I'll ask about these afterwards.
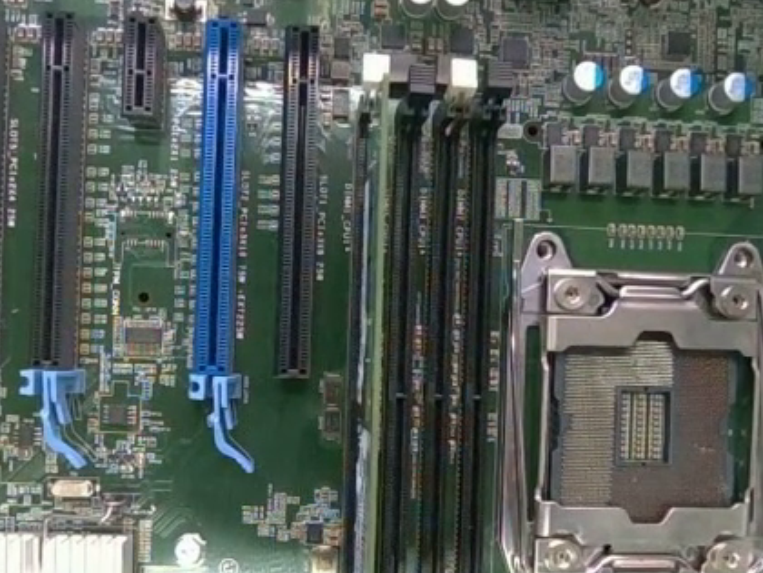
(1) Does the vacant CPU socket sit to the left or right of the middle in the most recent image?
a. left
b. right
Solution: b.
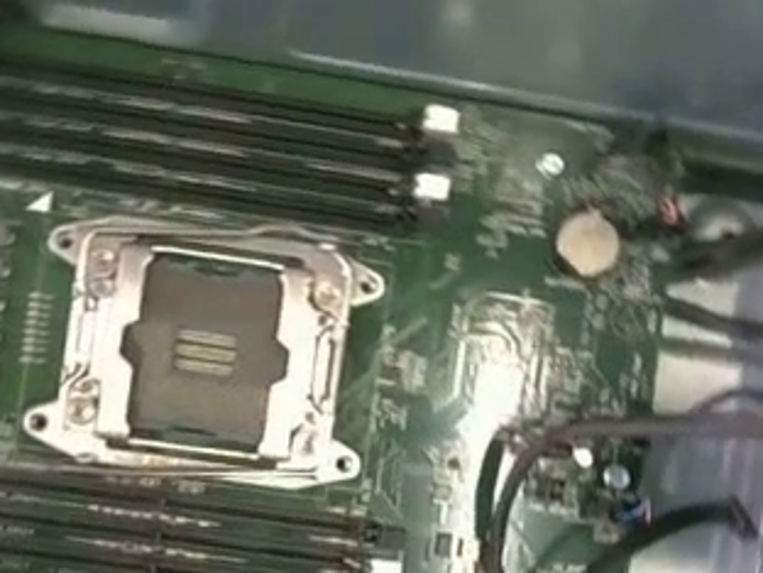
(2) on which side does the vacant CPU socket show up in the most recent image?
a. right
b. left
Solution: b.
